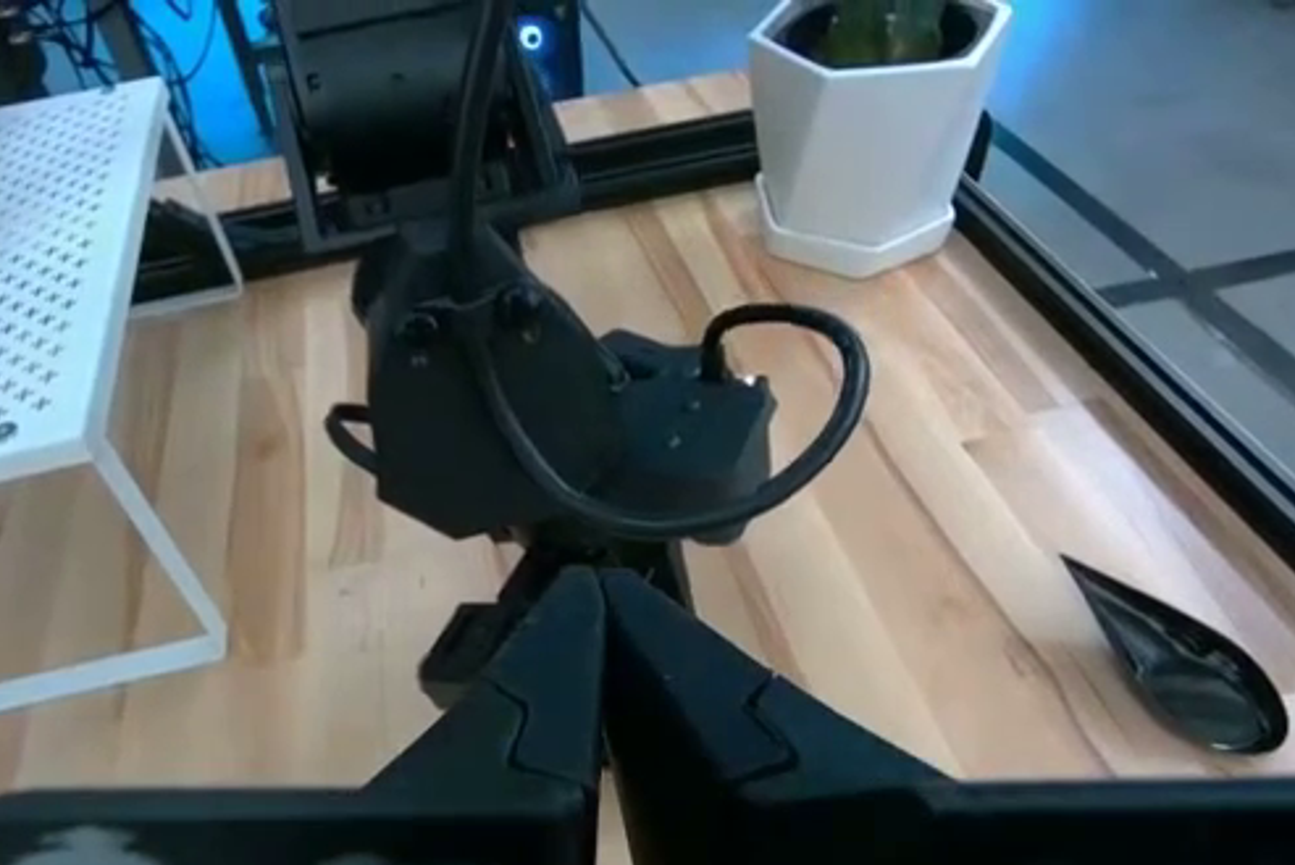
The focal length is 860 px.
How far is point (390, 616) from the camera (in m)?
0.417
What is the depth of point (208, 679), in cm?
40.4
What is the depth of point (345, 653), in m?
0.405
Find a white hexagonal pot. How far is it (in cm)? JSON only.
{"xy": [862, 130], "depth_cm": 47.5}
